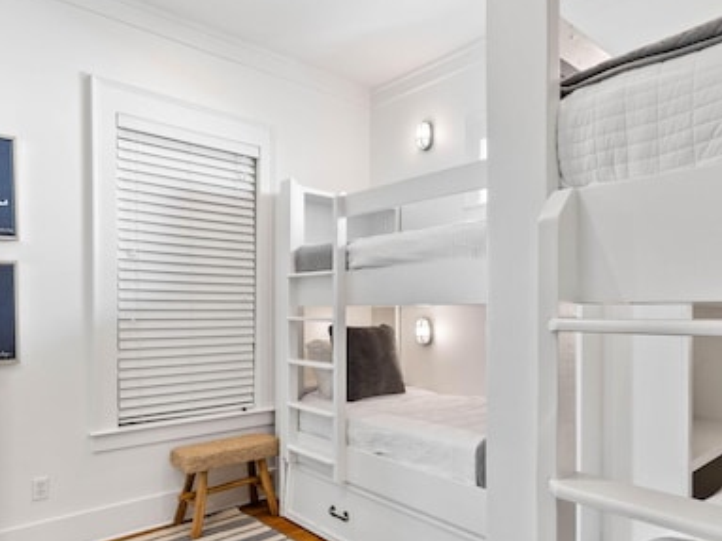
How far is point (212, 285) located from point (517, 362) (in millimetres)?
2444

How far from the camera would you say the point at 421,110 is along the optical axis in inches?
137

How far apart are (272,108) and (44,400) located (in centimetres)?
202

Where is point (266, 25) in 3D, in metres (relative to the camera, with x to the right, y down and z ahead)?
(-0.50, -1.32, 3.06)

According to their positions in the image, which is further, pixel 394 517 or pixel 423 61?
pixel 423 61

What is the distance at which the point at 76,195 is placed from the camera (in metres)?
2.68

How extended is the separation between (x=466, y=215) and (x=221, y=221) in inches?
56.4

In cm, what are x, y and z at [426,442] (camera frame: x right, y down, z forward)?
(27, 71, 211)

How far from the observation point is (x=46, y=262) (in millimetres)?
2566

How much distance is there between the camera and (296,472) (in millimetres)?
2844

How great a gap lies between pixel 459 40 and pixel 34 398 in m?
2.87

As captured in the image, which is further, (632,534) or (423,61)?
(423,61)

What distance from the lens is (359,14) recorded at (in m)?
2.92

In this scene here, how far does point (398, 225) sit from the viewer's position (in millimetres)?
3280

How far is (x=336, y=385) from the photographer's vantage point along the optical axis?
8.40 feet

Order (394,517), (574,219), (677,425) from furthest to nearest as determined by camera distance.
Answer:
(394,517) → (677,425) → (574,219)

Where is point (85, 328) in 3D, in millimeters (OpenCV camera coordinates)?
(-1322, 294, 2636)

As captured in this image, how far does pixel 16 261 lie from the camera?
8.14 feet

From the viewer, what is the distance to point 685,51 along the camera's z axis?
76 cm

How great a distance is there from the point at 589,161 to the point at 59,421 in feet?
8.58

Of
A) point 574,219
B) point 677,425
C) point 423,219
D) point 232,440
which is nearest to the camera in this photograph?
point 574,219

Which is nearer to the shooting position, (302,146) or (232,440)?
(232,440)

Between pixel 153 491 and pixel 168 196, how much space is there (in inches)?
61.0
